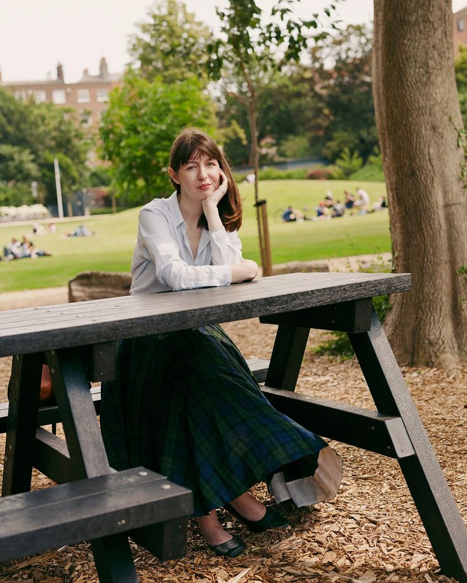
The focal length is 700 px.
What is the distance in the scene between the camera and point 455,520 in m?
2.15

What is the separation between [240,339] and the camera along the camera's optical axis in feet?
23.4

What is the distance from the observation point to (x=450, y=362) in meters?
4.57

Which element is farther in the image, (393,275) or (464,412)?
(464,412)

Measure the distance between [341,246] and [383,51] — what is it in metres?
12.1

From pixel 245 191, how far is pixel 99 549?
91.2 feet

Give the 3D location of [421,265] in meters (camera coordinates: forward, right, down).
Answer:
(4.62, 1.24, -0.17)

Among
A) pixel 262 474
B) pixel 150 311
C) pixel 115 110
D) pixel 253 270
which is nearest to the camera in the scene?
pixel 150 311

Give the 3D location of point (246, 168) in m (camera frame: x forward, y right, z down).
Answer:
(44.16, 0.82, -7.78)

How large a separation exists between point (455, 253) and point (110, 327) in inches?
133

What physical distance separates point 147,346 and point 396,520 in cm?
109

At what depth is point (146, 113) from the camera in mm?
16484

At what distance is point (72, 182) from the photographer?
5484 cm

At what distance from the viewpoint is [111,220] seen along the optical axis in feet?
100

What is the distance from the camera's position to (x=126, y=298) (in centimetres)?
237

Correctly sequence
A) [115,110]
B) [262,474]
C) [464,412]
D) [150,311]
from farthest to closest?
[115,110] > [464,412] > [262,474] > [150,311]

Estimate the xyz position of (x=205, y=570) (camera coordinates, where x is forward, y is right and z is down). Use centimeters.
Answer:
(222, -9, 88)

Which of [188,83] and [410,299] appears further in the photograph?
[188,83]

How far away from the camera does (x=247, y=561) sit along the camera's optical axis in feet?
7.39

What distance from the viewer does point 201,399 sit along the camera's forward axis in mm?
2340

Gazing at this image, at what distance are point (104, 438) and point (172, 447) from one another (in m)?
0.31

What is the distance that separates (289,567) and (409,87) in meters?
3.35
